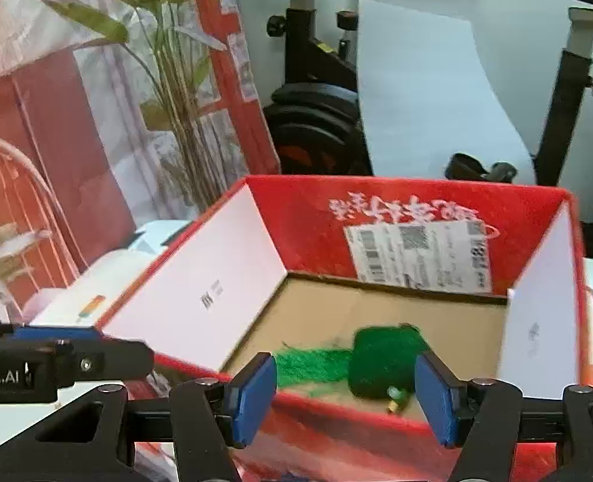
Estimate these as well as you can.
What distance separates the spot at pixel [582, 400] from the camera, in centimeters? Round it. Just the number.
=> 8
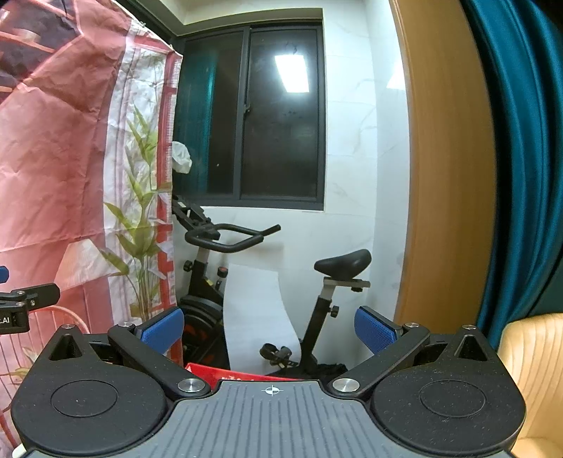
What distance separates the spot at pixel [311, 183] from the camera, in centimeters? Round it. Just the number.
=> 143
